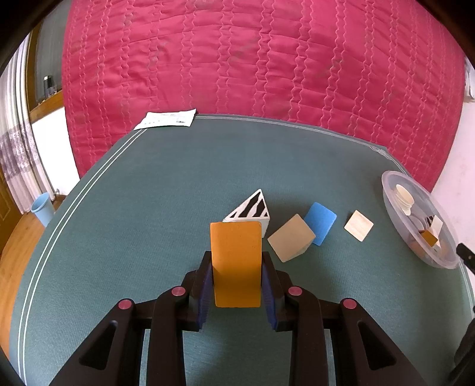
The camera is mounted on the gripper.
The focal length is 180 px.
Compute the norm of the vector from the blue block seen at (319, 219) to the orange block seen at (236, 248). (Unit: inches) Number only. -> 4.4
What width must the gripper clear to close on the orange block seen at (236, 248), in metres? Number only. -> 0.028
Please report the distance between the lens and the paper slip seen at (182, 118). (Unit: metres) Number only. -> 0.397
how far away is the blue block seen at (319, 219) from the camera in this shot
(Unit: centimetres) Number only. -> 17.5
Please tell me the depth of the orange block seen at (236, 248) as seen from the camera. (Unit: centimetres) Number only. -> 10.0
